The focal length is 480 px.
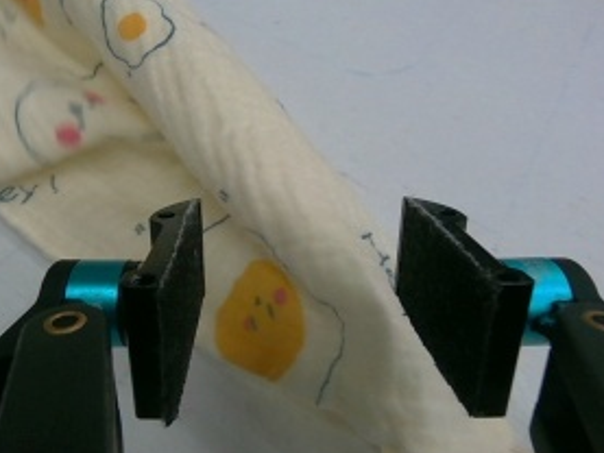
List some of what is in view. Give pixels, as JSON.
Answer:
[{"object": "cloth", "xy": [118, 99]}]

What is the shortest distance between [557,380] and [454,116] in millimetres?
186

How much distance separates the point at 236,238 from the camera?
138 millimetres

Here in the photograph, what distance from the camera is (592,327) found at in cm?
6.7

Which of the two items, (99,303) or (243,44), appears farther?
(243,44)

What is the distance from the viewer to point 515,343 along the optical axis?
2.89 inches

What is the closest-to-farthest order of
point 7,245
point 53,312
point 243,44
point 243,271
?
1. point 53,312
2. point 243,271
3. point 7,245
4. point 243,44

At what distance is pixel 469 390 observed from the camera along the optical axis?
7.8cm

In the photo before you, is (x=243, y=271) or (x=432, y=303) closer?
(x=432, y=303)

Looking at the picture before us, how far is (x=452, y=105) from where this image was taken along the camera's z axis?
240 millimetres

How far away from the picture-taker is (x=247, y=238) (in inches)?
5.32

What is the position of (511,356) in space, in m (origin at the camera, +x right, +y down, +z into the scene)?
(0.031, 0.019, 0.074)

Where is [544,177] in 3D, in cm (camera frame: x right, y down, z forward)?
(10.6, -2.2, 22.1)

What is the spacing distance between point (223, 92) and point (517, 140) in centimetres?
16.4

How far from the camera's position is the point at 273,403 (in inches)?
5.56

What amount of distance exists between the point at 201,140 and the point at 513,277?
0.254 ft

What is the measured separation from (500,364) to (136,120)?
0.443 ft

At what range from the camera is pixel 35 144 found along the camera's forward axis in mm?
160
